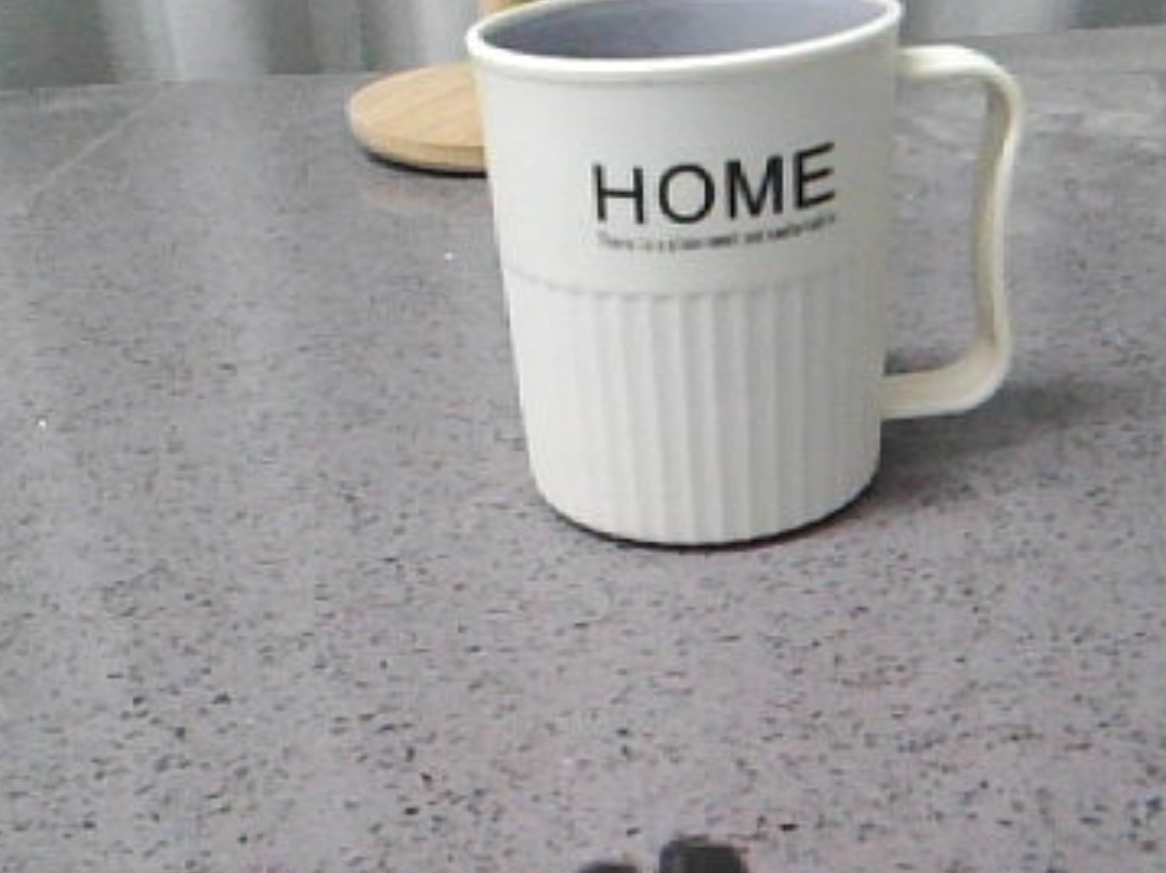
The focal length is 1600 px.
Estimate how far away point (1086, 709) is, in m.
0.266
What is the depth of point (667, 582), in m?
0.312
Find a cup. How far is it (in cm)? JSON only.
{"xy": [716, 258], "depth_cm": 29.0}
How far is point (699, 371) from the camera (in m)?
0.301
